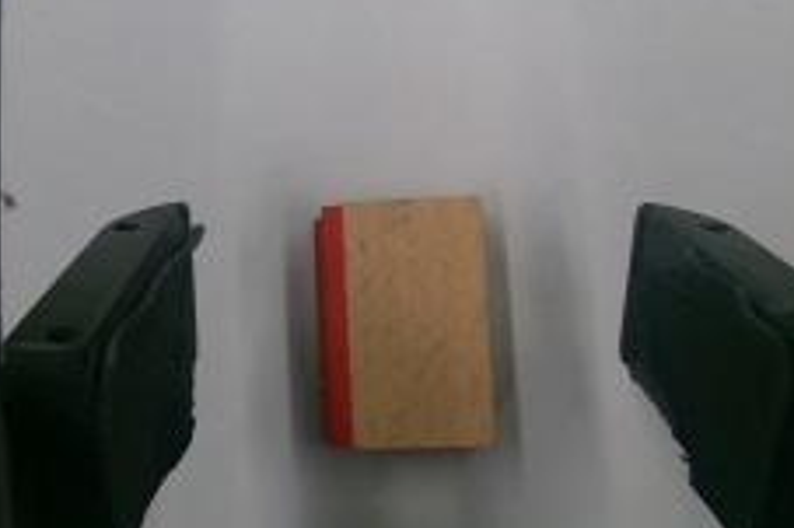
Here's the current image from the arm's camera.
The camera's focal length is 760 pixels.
(1) How about the small red-edged wooden block, does it exceed 1 centimeter across?
Solution: yep
(2) The small red-edged wooden block — real length? Answer in a sentence.
Solution: The real-world length of the small red-edged wooden block comes to approximately 3.5 centimeters.
(3) Find the depth of the small red-edged wooden block. Answer in a sentence.
Solution: The range from the camera to the small red-edged wooden block is 10.8 centimeters.
